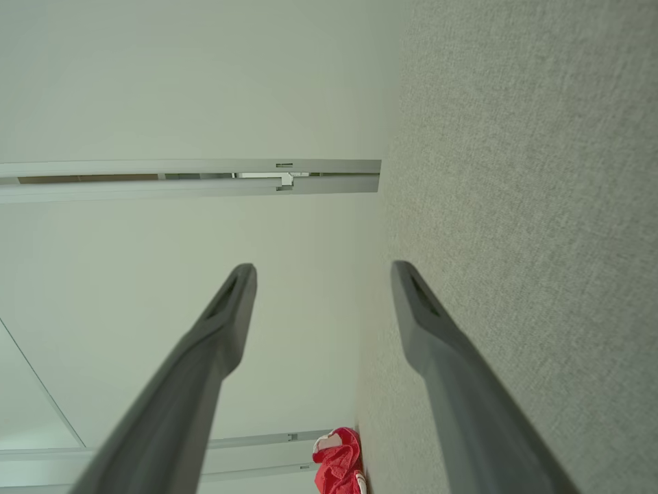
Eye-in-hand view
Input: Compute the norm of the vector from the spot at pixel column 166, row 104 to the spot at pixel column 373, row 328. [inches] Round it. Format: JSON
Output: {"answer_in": 22}
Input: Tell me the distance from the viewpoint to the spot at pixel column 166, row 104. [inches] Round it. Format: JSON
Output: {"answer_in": 25}
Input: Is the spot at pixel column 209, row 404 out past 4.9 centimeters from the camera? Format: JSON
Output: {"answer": true}
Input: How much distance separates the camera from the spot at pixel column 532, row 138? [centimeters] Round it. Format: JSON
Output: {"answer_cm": 17}
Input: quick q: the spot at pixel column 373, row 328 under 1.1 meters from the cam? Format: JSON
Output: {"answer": true}
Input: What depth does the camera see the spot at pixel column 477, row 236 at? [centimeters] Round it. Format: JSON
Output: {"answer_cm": 21}
